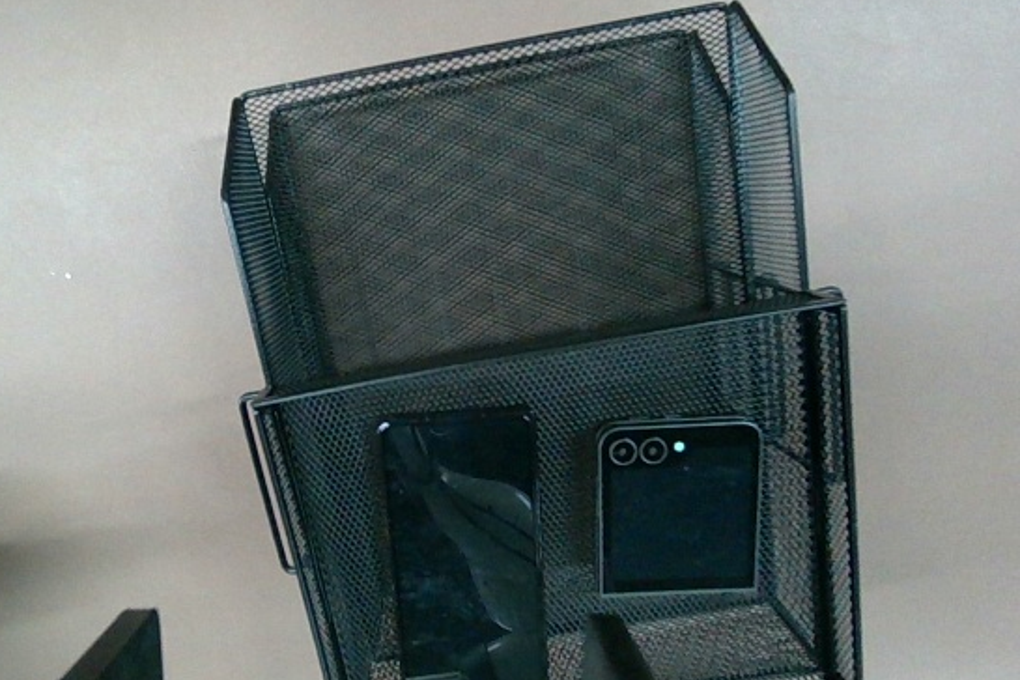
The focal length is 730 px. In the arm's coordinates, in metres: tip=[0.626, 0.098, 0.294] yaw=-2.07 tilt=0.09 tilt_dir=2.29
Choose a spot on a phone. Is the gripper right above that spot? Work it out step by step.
Phone: at (462, 482)
Spot straight below the gripper: (409, 433)
Offset right in the picture ≈ 0.023 m
Offset up in the picture ≈ -0.023 m
Picture right, in the arm's axes = (cos(yaw), sin(yaw)) = (cos(-2.07), sin(-2.07)) = (-0.479, -0.878)
Picture up, in the arm's axes = (-sin(yaw), cos(yaw)) = (0.878, -0.479)
Move = offset right * picture right + offset up * picture up = 0.023 * (-0.479, -0.878) + (-0.023) * (0.878, -0.479) = (-0.031, -0.009) m
New position = tip + move = (0.626, 0.098) + (-0.031, -0.009) = (0.595, 0.089) m
Distance to move = sqrt((-0.031)^2 + (-0.009)^2) = 0.032 m
Lined up (within 0.02 m)? 0.032 >= 0.02, so no
